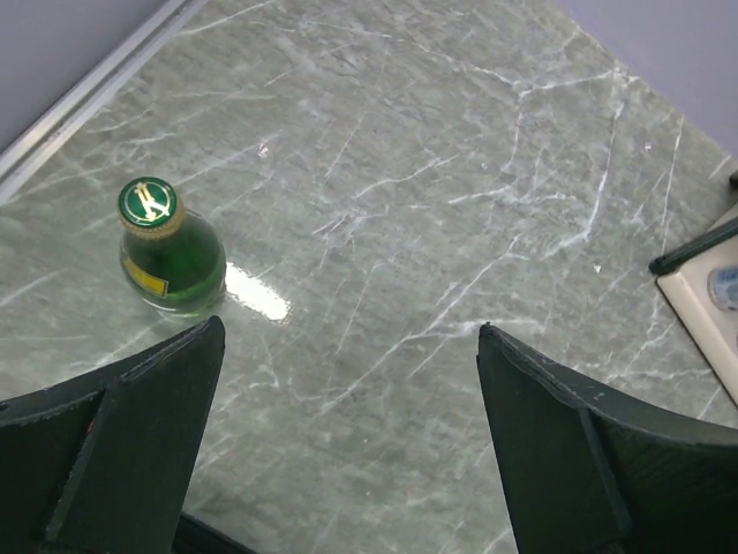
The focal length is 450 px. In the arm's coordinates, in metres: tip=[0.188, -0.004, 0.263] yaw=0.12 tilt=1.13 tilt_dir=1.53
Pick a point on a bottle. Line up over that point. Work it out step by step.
Bottle: pixel (173, 254)
Where the gripper would land: (264, 361)
Error right in the image ≈ -0.068 m
Error up in the image ≈ 0.053 m
Image right, in the arm's axes = (cos(yaw), sin(yaw)) = (cos(0.12), sin(0.12)) = (0.993, 0.120)
Image up, in the arm's axes = (-sin(yaw), cos(yaw)) = (-0.120, 0.993)
Move = error right × image right + error up × image up = -0.068 × (0.993, 0.120) + 0.053 × (-0.120, 0.993) = (-0.074, 0.044) m
New position = tip + move = (0.188, -0.004) + (-0.074, 0.044) = (0.114, 0.040) m
Length of the move = √((-0.074)² + 0.044²) = 0.086 m
Lined up before the move (within 0.02 m)? 0.086 ≥ 0.02, so no
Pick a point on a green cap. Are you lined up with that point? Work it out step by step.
Green cap: pixel (150, 207)
Where the gripper would land: (264, 361)
Error right in the image ≈ -0.076 m
Error up in the image ≈ 0.062 m
Image right, in the arm's axes = (cos(yaw), sin(yaw)) = (cos(0.12), sin(0.12)) = (0.993, 0.120)
Image up, in the arm's axes = (-sin(yaw), cos(yaw)) = (-0.120, 0.993)
Move = error right × image right + error up × image up = -0.076 × (0.993, 0.120) + 0.062 × (-0.120, 0.993) = (-0.083, 0.052) m
New position = tip + move = (0.188, -0.004) + (-0.083, 0.052) = (0.105, 0.048) m
Length of the move = √((-0.083)² + 0.052²) = 0.098 m
Lined up (within 0.02 m)? 0.098 ≥ 0.02, so no
